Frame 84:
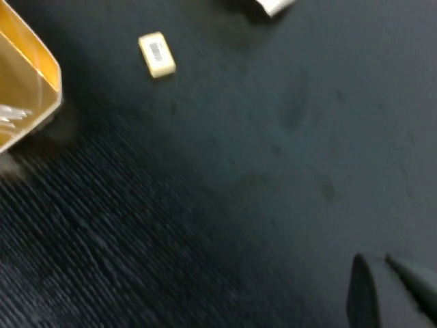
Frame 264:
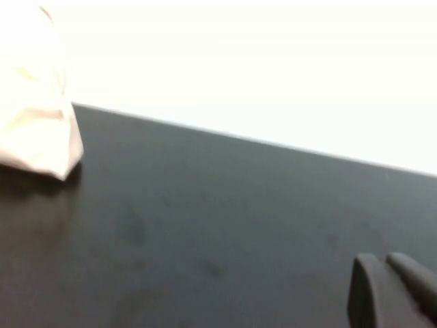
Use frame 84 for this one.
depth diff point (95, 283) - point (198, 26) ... -82 mm
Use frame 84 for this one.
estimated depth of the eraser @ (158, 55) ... 395 mm
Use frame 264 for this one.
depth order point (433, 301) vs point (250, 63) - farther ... point (250, 63)
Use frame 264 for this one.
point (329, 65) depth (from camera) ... 536 mm
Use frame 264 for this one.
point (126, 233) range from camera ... 370 mm
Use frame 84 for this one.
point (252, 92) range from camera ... 417 mm
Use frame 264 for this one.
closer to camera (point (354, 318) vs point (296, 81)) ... point (354, 318)
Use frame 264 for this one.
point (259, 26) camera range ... 529 mm
